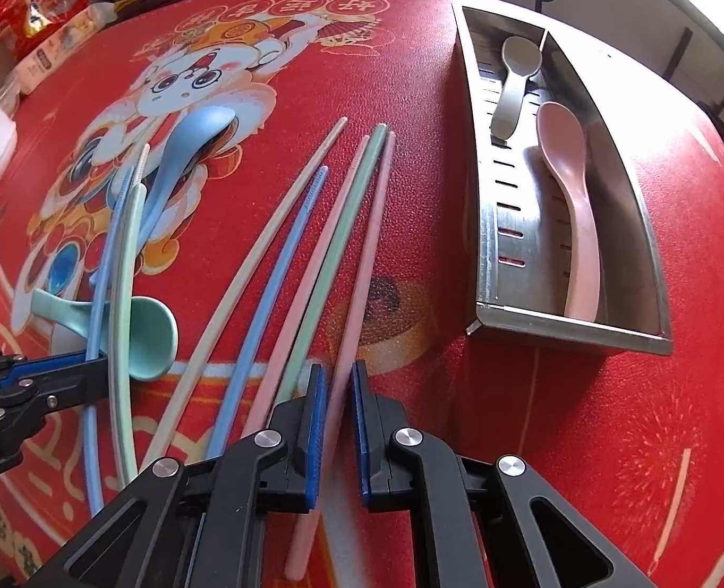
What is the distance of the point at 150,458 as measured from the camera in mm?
112

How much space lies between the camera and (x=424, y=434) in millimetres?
81

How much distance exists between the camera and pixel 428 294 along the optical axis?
141 mm

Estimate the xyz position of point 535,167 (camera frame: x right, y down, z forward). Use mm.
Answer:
(106, -76, 168)

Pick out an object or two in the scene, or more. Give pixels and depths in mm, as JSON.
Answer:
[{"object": "steel utensil tray", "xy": [489, 241], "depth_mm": 104}, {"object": "pink chopstick", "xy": [369, 241], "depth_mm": 150}, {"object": "pink spoon", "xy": [571, 184], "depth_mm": 146}, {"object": "grey spoon", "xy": [514, 83], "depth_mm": 172}]

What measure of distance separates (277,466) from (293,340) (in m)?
0.07

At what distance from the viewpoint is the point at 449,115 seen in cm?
18.4

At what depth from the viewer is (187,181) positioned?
0.17 metres

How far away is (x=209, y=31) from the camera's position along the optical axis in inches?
10.25

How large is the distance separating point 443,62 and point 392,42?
0.05m

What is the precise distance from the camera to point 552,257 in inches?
5.77

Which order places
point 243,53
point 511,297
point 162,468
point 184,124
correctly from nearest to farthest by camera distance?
point 162,468 < point 511,297 < point 184,124 < point 243,53

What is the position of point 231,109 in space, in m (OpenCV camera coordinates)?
(-0.086, -0.126, 0.185)

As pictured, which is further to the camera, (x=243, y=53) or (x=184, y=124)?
(x=243, y=53)

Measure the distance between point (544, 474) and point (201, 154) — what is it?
0.26 metres

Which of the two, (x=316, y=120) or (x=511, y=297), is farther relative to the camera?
(x=316, y=120)

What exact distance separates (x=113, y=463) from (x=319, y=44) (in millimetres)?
335

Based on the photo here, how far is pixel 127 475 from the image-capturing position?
0.10 meters
